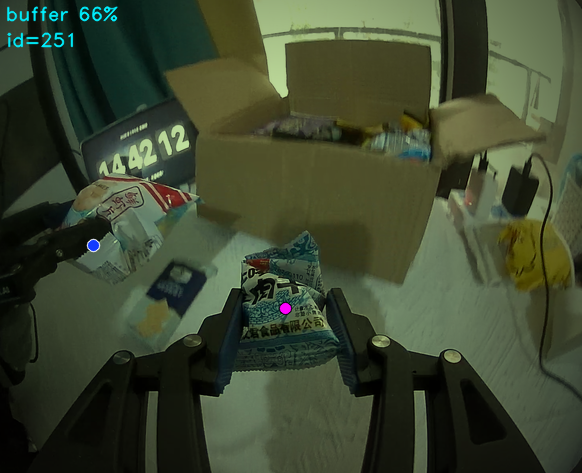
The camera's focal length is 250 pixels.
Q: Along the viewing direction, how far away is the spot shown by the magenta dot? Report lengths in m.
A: 0.098 meters
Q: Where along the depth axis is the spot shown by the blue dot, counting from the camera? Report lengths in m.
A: 0.116 meters
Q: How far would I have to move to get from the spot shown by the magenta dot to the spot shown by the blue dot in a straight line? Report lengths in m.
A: 0.122 meters
